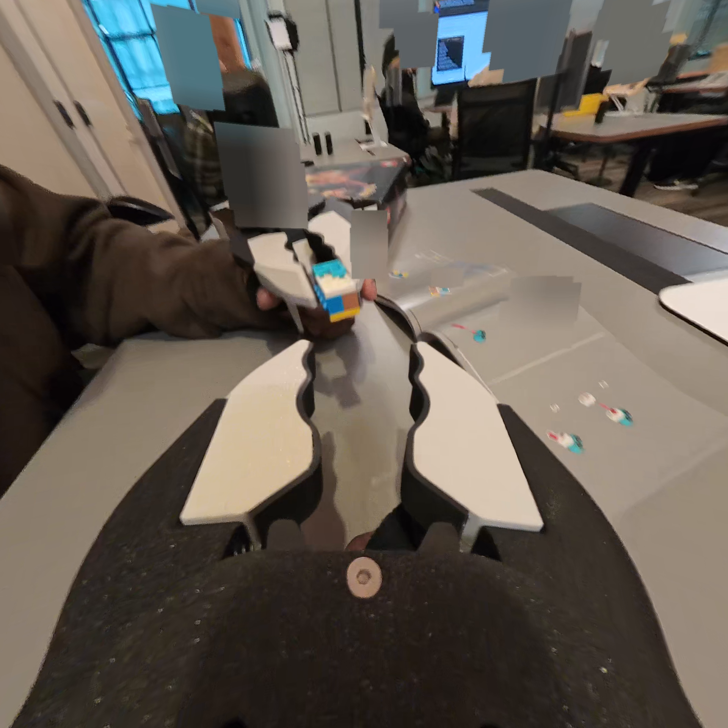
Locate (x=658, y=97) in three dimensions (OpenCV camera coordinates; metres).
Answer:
(3.353, -3.034, 3.474)

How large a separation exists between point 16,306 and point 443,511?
377 mm

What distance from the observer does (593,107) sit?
2.31 metres

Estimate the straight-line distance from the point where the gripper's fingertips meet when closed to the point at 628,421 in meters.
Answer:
0.19

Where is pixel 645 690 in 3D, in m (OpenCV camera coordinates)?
(0.039, 0.046, 0.043)

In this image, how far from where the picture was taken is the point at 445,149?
3.88 metres

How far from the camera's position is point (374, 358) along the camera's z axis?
279 millimetres

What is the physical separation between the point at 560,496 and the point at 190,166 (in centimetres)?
245.7

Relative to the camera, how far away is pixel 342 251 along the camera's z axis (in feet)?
0.59

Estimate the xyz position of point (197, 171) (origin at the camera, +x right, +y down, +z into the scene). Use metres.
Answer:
(-1.025, -1.189, 1.884)

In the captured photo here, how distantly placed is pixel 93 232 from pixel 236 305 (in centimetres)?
17.6

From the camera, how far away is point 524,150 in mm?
1848

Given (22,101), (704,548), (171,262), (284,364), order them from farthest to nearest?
(22,101) → (171,262) → (704,548) → (284,364)

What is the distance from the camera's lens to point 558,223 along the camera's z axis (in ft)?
1.53

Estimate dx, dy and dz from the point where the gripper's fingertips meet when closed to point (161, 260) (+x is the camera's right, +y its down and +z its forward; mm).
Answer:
(-216, -102, 182)

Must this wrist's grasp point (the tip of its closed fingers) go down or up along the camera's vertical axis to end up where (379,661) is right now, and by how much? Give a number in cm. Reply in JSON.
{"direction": "down", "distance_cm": 4.9}

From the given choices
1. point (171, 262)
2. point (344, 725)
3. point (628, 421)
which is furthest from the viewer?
point (171, 262)

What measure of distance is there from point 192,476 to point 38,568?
20.3cm

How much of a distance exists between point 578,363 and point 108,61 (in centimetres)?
458.7

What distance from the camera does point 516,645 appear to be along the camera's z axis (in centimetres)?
4.3

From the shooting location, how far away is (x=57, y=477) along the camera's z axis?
22.0 cm

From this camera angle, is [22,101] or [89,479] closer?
[89,479]

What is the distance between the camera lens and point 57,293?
1.031ft

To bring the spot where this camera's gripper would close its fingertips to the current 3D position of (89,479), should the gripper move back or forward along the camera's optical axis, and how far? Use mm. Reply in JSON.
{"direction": "forward", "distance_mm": 72}

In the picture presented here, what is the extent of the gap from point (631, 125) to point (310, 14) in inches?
222.95

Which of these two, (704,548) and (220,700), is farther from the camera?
(704,548)

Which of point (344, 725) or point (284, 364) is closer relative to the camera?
point (344, 725)
